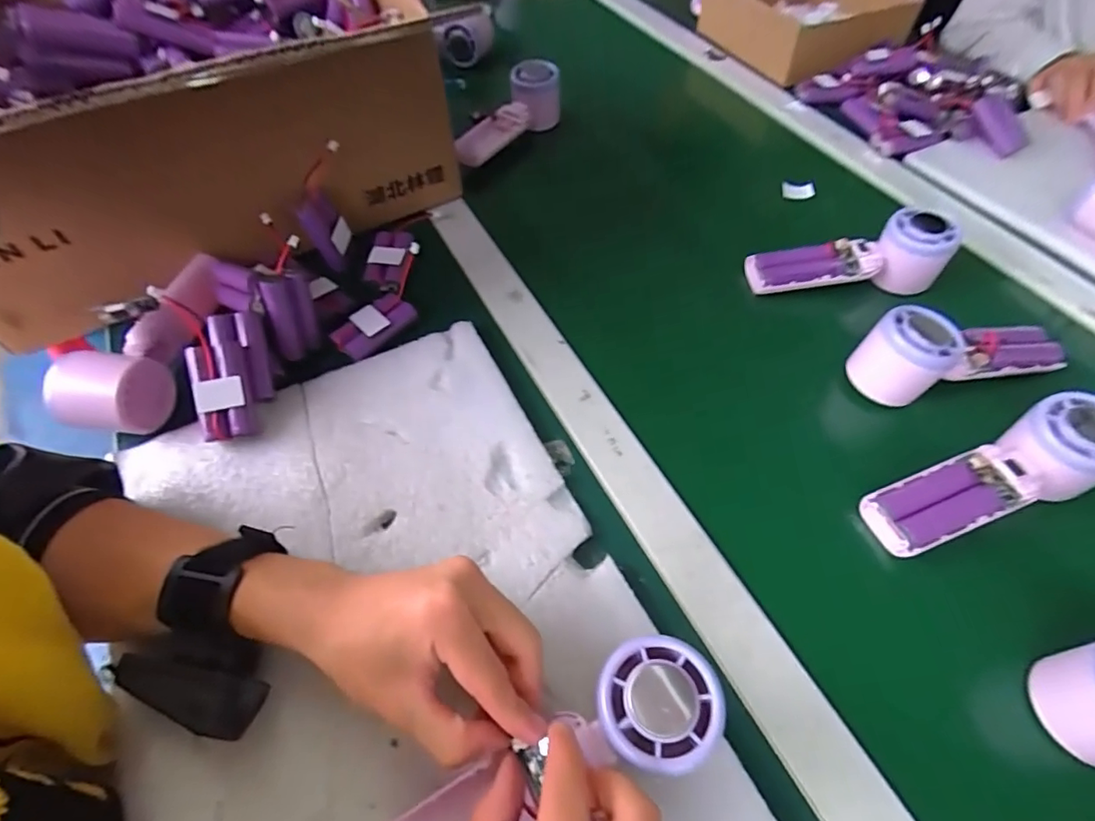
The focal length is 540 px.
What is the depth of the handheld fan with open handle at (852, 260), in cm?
47.0
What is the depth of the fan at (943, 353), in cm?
41.4
